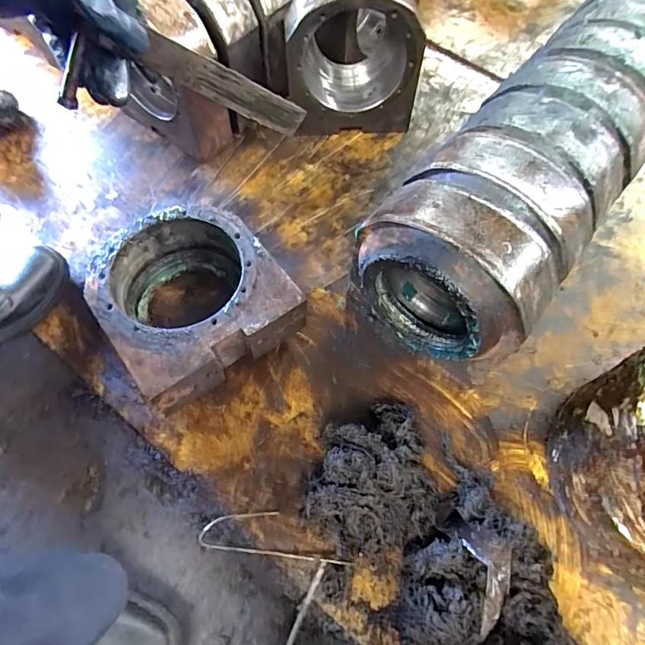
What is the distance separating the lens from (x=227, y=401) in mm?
607

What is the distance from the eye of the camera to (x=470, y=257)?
17.27 inches

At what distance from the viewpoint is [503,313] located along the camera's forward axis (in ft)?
1.479

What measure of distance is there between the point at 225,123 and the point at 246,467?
58.4cm

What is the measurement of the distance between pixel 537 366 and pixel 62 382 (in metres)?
0.675

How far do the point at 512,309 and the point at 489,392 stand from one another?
212 mm

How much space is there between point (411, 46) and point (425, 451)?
0.644 meters

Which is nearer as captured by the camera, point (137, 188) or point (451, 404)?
point (451, 404)

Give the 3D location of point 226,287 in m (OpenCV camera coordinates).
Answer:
(-0.153, -0.055, 0.698)

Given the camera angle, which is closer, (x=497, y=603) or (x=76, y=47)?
(x=76, y=47)

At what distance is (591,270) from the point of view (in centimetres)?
71.1

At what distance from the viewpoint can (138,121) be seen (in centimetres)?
84.3

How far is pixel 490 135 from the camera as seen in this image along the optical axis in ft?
1.739

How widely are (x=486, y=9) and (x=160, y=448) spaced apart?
3.937ft

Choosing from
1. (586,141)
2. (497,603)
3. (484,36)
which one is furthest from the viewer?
(484,36)

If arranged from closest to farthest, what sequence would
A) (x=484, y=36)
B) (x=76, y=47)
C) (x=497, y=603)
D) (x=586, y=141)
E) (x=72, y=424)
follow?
(x=76, y=47)
(x=497, y=603)
(x=586, y=141)
(x=72, y=424)
(x=484, y=36)

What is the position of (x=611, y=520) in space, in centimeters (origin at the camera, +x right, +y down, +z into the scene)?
(30.7, 21.0, 46.5)

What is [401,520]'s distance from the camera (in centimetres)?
52.4

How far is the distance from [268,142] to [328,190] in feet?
0.537

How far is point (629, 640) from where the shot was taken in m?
0.492

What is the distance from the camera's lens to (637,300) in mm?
686

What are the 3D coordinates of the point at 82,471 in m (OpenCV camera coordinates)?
(-0.314, 0.195, 0.572)

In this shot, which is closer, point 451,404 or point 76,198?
point 451,404
